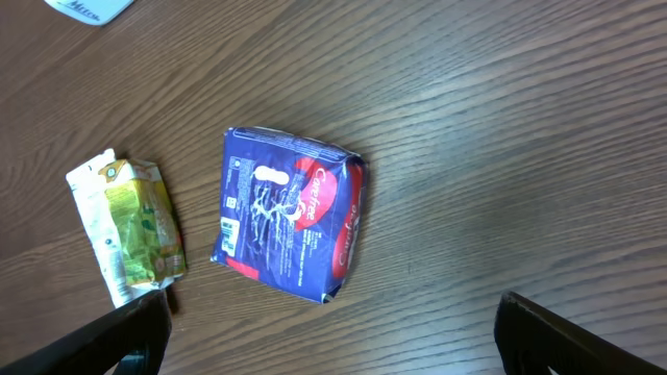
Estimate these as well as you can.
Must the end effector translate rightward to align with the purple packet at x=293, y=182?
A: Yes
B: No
B

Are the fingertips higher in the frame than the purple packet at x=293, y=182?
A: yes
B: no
B

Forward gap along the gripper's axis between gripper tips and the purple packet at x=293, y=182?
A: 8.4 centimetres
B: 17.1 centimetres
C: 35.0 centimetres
B

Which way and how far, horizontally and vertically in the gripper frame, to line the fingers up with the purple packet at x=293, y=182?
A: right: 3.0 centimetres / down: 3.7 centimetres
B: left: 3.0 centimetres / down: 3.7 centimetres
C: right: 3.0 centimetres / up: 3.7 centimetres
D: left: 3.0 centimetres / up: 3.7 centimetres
B

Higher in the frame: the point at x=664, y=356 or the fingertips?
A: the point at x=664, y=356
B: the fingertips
B

